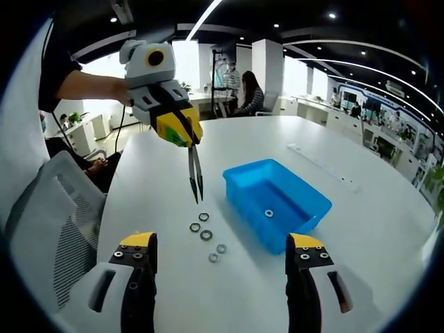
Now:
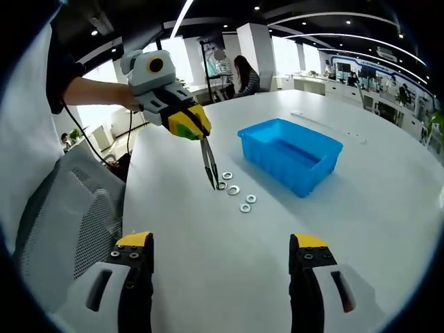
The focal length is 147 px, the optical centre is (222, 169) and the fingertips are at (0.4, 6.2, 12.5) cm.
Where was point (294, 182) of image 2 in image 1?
[269, 239]
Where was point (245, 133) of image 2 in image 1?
[230, 175]
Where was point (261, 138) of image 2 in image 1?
[248, 180]
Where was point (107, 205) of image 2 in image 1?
[86, 219]
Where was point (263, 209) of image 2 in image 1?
[231, 262]
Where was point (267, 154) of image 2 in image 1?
[248, 203]
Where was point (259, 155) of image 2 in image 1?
[240, 202]
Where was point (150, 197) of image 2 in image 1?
[128, 218]
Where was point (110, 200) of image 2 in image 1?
[90, 213]
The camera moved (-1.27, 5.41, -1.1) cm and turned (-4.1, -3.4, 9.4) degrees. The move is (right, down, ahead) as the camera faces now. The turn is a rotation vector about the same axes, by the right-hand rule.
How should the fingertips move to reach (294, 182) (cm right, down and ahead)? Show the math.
Match in image 1: (269, 239)
Lens distortion: too large to triangulate
Depth by eye ≈ 18.7 cm
Right of the camera ≈ 10.0 cm
Down from the camera ≈ 1.8 cm
Offset = (right, down, depth) - fingertips = (10.0, 1.8, 18.7) - (0.4, 6.2, 12.5) = (9.6, -4.4, 6.2) cm
Between the fingers? no
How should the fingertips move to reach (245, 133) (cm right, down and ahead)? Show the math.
Match in image 1: (230, 175)
Lens distortion: small
Without the rotation = (230, 175) rotated by (4.1, 3.4, -9.4) degrees = (239, 162)
Parallax in y = 162 - 133 = 29 px
Pixels from centre = 162 - 169 = -7 px
Depth = (focal length · move down - pixels from centre · move ahead) / parallax = (147 · 5.41 - (-7) · (-1.1)) / 29 = (795.27 - 7.7) / 29 = 787.57 / 29 = 27.2 cm
Right of the camera ≈ 4.2 cm
Down from the camera ≈ -6.8 cm
Offset = (right, down, depth) - fingertips = (4.2, -6.8, 27.2) - (0.4, 6.2, 12.5) = (3.8, -13.0, 14.7) cm
Between the fingers? no
